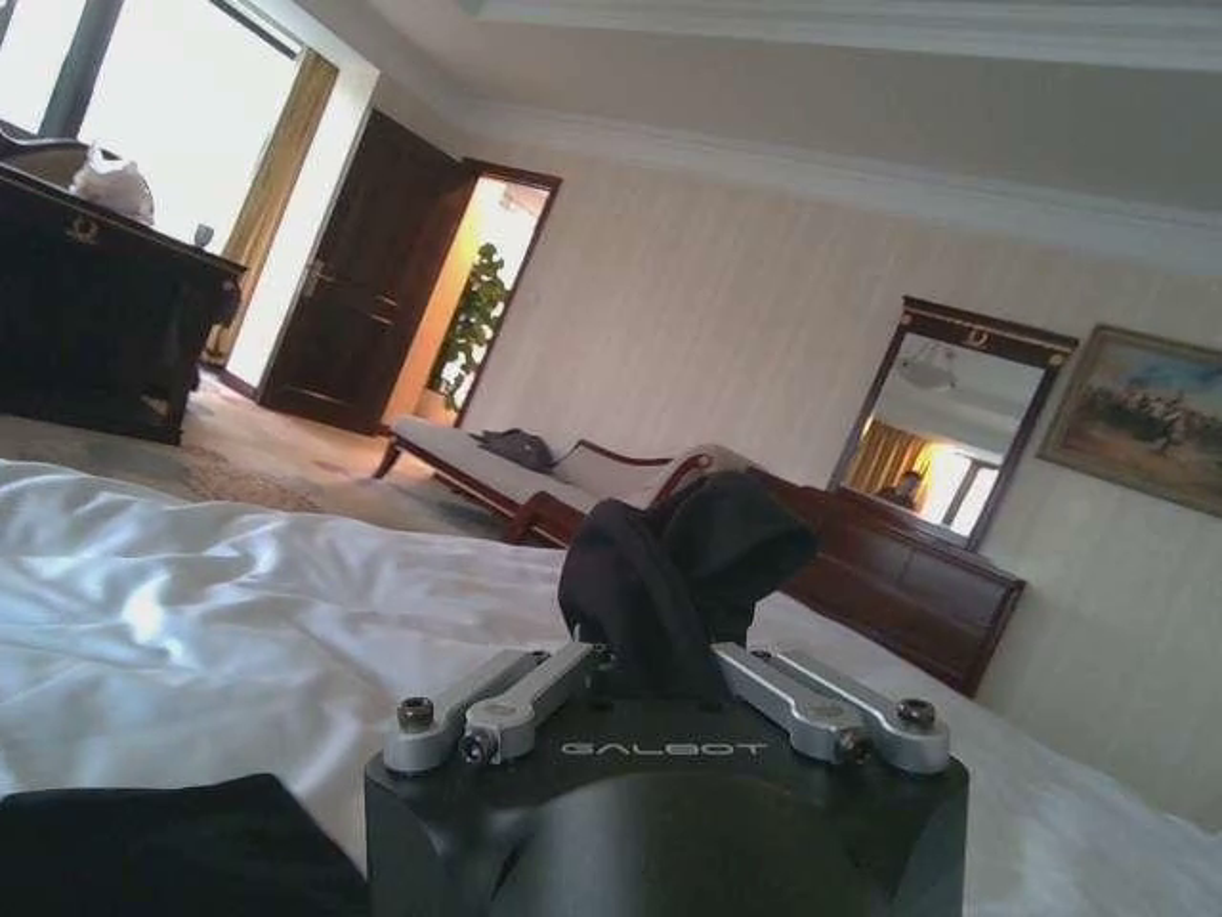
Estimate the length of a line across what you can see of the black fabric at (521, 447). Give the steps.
True size ≈ 45.4 cm
Opposite edges: (484, 432), (555, 461)
Apparent size = sqrt((555 - 484)^2 + (461 - 432)^2) = 77 px
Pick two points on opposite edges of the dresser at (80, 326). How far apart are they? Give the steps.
True size ≈ 79.7 cm
Opposite edges: (43, 416), (125, 219)
Apparent size = sqrt((125 - 43)^2 + (416 - 219)^2) = 213 px
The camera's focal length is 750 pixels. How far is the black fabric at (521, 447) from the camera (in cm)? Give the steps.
Depth = focal length * true size / apparent size = 750 * 45.4 / 77 = 442.2 cm
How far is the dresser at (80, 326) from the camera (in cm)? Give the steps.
Depth = focal length * true size / apparent size = 750 * 79.7 / 213 = 280.6 cm
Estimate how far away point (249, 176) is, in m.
4.836
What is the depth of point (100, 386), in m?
3.088
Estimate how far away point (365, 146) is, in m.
4.686
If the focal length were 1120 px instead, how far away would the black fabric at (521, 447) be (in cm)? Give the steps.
Depth = focal length * true size / apparent size = 1120 * 45.4 / 77 = 660.4 cm
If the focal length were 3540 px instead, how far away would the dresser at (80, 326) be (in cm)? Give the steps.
Depth = focal length * true size / apparent size = 3540 * 79.7 / 213 = 1324.6 cm
